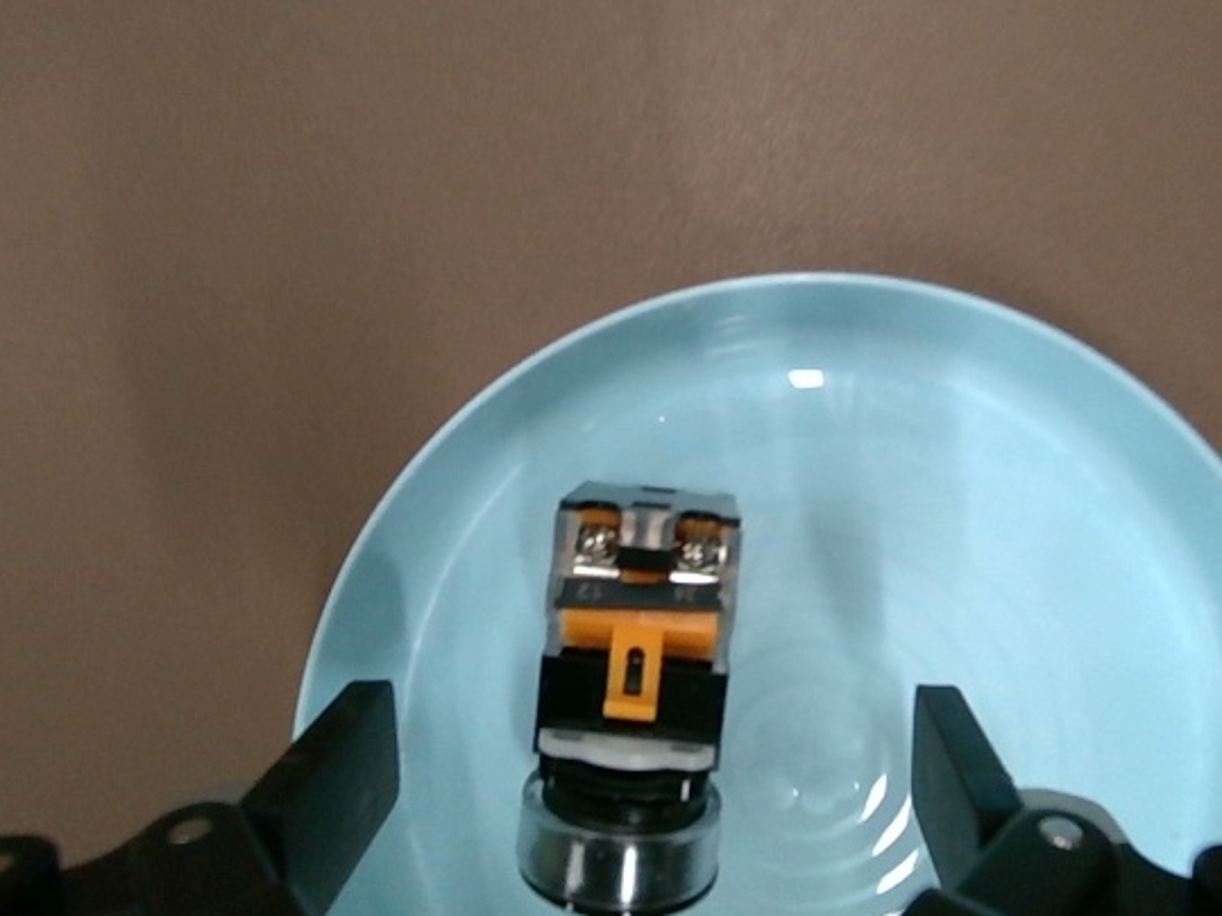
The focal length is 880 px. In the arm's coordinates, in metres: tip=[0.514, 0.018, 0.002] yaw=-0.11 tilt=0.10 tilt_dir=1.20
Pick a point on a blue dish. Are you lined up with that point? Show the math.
Blue dish: at (1068, 529)
Where the gripper would land: (654, 734)
Offset right in the picture ~ 0.080 m
Offset up in the picture ~ 0.036 m
Picture right, in the arm's axes = (cos(yaw), sin(yaw)) = (cos(-0.11), sin(-0.11)) = (0.994, -0.110)
Picture up, in the arm's axes = (-sin(yaw), cos(yaw)) = (0.110, 0.994)
Move = offset right * picture right + offset up * picture up = 0.080 * (0.994, -0.110) + 0.036 * (0.110, 0.994) = (0.083, 0.027) m
New position = tip + move = (0.514, 0.018) + (0.083, 0.027) = (0.597, 0.045) m
Distance to move = sqrt(0.083**2 + 0.027**2) = 0.087 m
Lined up (within 0.02 m)? 0.087 >= 0.02, so no
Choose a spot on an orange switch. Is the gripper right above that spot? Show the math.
Orange switch: at (635, 688)
Where the gripper would land: (654, 734)
Offset right in the picture ~ -0.001 m
Offset up in the picture ~ 0.017 m
Picture right, in the arm's axes = (cos(yaw), sin(yaw)) = (cos(-0.11), sin(-0.11)) = (0.994, -0.110)
Picture up, in the arm's axes = (-sin(yaw), cos(yaw)) = (0.110, 0.994)
Move = offset right * picture right + offset up * picture up = -0.001 * (0.994, -0.110) + 0.017 * (0.110, 0.994) = (0.001, 0.017) m
New position = tip + move = (0.514, 0.018) + (0.001, 0.017) = (0.515, 0.035) m
Distance to move = sqrt(0.001**2 + 0.017**2) = 0.017 m
Lined up (within 0.02 m)? 0.017 < 0.02, so yes
